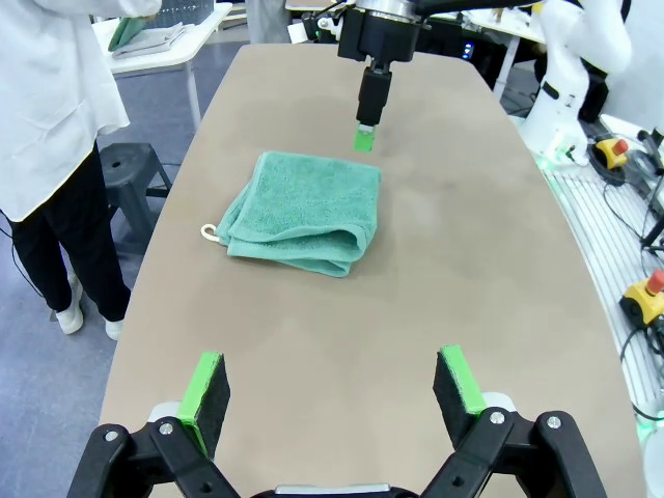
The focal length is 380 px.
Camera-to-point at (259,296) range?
40.3 centimetres
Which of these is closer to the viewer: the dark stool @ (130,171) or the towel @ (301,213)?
The towel
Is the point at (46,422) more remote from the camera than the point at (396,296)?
Yes
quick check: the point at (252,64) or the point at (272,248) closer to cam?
The point at (272,248)
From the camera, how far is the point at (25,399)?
104.6 centimetres
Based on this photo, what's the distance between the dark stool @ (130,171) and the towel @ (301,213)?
105.6 centimetres
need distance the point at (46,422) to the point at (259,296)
129.9 centimetres
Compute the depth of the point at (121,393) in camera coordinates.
32.1 centimetres
